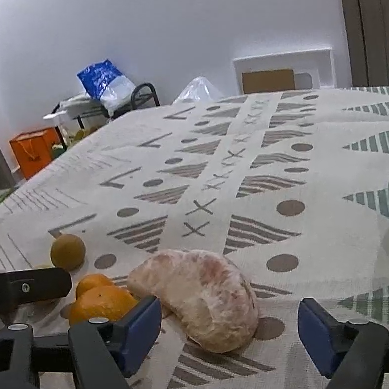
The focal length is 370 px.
Operator: Determine the physical width of the peeled pomelo segment at (198, 300). (in mm) Leave out the unit.
Robot: 42
Operator: Estimate depth: the peeled pomelo segment at (198, 300). (in mm) Leave out the unit.
Robot: 187
